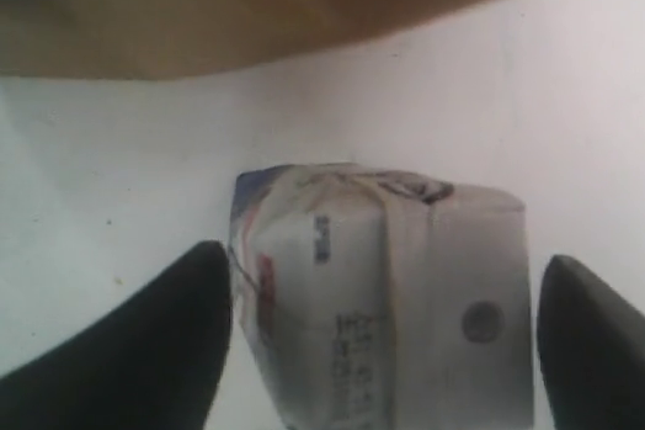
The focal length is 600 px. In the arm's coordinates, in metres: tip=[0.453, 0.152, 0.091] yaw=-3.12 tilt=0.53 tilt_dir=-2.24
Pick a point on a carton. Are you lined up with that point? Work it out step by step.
Carton: at (395, 306)
Going straight down, the gripper lands at: (390, 303)
Error right in the image ~ -0.009 m
Error up in the image ~ 0.005 m
Image right, in the arm's axes = (cos(yaw), sin(yaw)) = (cos(-3.12), sin(-3.12)) = (-1.000, -0.022)
Image up, in the arm's axes = (-sin(yaw), cos(yaw)) = (0.022, -1.000)
Move = error right * image right + error up * image up = -0.009 * (-1.000, -0.022) + 0.005 * (0.022, -1.000) = (0.009, -0.005) m
New position = tip + move = (0.453, 0.152) + (0.009, -0.005) = (0.462, 0.147) m
Length of the move = sqrt(0.009**2 + (-0.005)**2) = 0.010 m
Lined up (within 0.02 m)? 0.010 < 0.02, so yes
